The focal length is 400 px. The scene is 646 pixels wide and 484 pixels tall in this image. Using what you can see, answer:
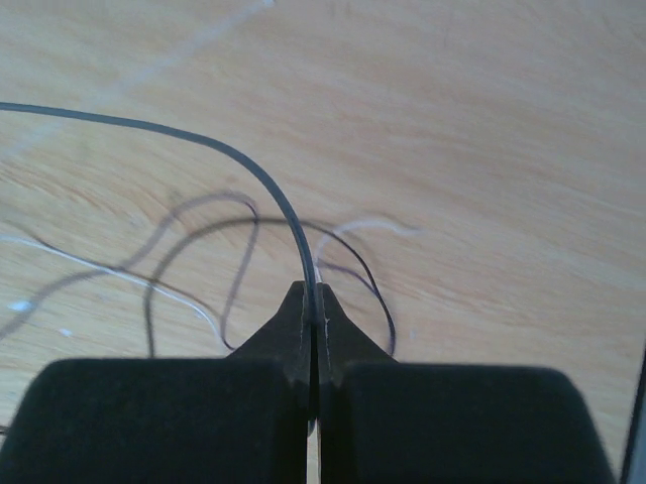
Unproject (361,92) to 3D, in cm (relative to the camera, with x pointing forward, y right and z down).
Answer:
(32.6, 3.0, -12.6)

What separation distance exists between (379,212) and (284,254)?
8.6cm

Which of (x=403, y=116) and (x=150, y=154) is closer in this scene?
(x=150, y=154)

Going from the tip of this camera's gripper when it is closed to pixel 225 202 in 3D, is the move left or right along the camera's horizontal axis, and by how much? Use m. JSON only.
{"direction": "left", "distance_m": 0.071}

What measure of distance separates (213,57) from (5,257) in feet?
0.69

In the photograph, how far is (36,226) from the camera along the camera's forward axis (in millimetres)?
280

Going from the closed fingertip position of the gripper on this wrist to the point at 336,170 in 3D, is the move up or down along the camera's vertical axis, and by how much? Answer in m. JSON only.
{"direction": "up", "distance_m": 0.078}

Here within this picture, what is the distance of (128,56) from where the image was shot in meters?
0.29

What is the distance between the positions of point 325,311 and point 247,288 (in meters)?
0.21

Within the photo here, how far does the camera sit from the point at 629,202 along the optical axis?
0.38 metres

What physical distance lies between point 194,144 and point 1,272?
0.531ft

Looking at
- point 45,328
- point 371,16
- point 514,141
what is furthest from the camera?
point 514,141

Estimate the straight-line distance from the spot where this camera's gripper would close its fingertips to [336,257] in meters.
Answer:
0.17

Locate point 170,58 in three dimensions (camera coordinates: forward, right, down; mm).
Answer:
(298, -118, -141)

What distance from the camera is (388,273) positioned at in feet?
1.08

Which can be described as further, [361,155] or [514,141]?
[514,141]

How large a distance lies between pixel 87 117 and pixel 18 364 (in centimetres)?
18.3

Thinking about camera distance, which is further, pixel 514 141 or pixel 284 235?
pixel 514 141

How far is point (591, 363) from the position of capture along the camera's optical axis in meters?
0.37

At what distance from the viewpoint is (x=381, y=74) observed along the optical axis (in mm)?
329

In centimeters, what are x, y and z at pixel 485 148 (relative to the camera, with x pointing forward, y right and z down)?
(34.7, 14.0, -8.4)

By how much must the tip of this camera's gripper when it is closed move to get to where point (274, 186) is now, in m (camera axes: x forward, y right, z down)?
(0.163, -0.035, -0.064)

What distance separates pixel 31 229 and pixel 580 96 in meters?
0.47

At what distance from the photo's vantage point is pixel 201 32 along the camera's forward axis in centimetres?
30.3

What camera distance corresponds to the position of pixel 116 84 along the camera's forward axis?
0.29m

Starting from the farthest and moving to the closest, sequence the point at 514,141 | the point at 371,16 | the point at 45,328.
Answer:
the point at 514,141, the point at 371,16, the point at 45,328

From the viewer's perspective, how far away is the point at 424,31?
0.34m
